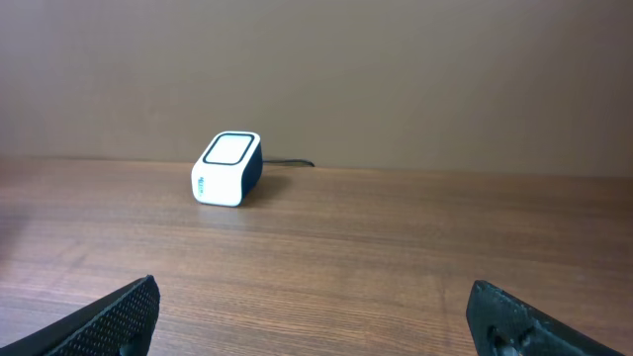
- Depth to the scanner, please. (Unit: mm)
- 500 mm
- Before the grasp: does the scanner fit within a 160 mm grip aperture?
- yes
